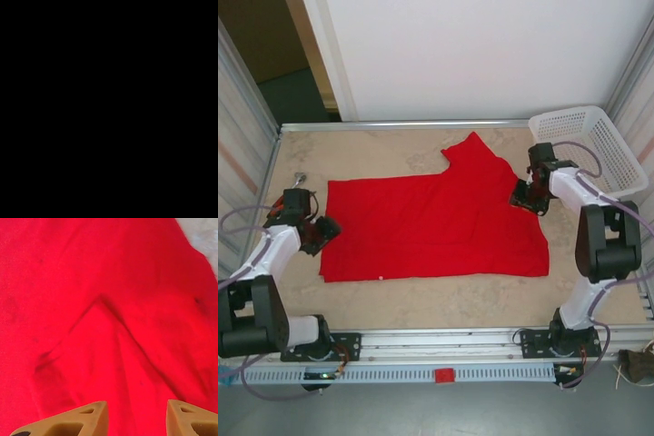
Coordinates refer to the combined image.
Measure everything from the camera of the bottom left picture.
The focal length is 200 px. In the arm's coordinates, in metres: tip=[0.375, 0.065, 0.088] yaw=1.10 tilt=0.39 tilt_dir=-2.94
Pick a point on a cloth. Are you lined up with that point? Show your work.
Cloth: pixel (76, 276)
Where the gripper would land: (160, 365)
Error right in the picture ≈ -0.071 m
Error up in the picture ≈ 0.071 m
Picture right, in the arm's axes = (cos(yaw), sin(yaw)) = (cos(1.10), sin(1.10)) = (0.454, 0.891)
Picture up, in the arm's axes = (-sin(yaw), cos(yaw)) = (-0.891, 0.454)
Move = error right × picture right + error up × picture up = -0.071 × (0.454, 0.891) + 0.071 × (-0.891, 0.454) = (-0.095, -0.031) m
New position = tip + move = (0.375, 0.065) + (-0.095, -0.031) = (0.280, 0.034) m
Length of the move = √((-0.095)² + (-0.031)²) = 0.100 m
Lined up (within 0.02 m)? 0.100 ≥ 0.02, so no
